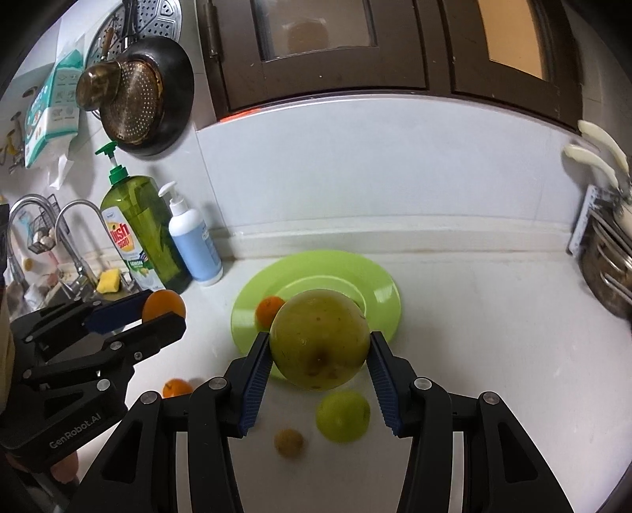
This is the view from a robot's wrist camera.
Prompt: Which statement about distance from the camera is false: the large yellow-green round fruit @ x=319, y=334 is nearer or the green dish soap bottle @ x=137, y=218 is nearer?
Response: The green dish soap bottle is nearer.

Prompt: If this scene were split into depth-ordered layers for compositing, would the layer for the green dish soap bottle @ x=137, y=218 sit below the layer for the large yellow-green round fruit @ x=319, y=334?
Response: Yes.

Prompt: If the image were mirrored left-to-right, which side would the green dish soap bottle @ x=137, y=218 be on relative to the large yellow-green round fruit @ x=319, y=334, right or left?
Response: Right.

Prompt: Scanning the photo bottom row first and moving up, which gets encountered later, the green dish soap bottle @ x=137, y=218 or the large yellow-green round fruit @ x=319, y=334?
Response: The green dish soap bottle.

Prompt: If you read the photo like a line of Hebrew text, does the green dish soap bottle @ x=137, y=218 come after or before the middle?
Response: After.

